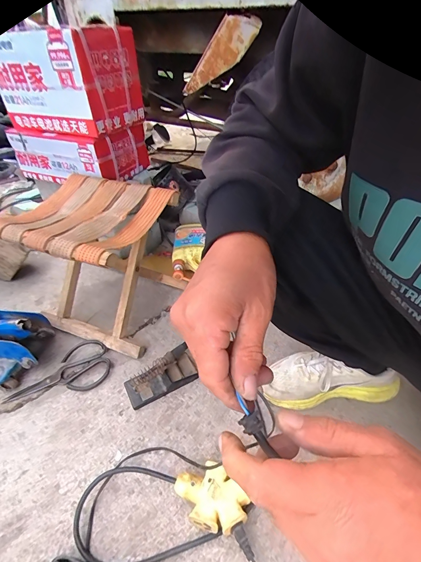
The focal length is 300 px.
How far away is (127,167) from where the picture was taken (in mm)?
857

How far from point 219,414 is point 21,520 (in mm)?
356

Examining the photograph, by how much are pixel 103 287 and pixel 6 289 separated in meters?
0.269

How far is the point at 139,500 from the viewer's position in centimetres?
48.7

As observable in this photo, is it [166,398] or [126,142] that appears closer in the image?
[166,398]

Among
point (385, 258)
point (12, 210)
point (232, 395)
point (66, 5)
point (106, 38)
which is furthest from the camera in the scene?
point (12, 210)

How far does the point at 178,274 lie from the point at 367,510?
0.699 meters

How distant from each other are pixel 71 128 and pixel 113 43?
228 millimetres

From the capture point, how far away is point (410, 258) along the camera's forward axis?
0.884ft

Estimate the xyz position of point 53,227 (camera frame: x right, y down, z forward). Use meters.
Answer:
(-0.317, -0.108, 0.600)

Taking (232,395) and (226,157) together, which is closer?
(232,395)

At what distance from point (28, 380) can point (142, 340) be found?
0.254 m

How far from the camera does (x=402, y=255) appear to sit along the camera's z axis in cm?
27.3

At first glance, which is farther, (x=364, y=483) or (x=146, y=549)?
(x=146, y=549)

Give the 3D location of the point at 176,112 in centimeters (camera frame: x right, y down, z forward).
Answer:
(-14.9, -74.8, 132.0)

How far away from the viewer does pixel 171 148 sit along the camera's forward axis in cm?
193.9

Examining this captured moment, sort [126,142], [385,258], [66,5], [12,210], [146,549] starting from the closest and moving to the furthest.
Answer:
[385,258], [146,549], [126,142], [66,5], [12,210]

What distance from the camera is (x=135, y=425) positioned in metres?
0.572

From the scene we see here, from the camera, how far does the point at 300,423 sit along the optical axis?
0.188 meters

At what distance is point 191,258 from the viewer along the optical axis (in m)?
0.846

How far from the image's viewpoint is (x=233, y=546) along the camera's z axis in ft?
1.443

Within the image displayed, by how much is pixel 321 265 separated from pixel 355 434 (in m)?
0.243

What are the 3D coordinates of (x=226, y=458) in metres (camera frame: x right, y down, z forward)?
(0.010, 0.107, 0.179)
